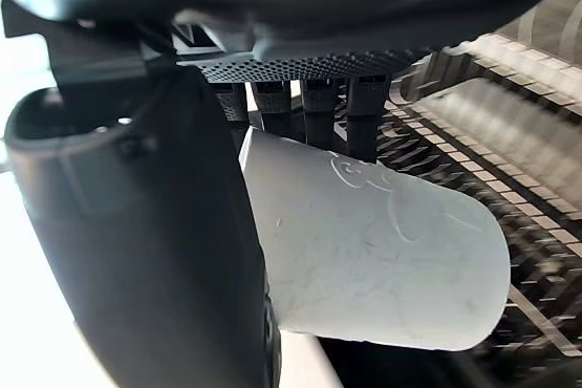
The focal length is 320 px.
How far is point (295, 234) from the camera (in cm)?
9.5
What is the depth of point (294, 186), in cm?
9.9
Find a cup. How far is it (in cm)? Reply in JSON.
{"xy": [382, 255], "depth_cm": 10.1}
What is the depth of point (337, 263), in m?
0.097
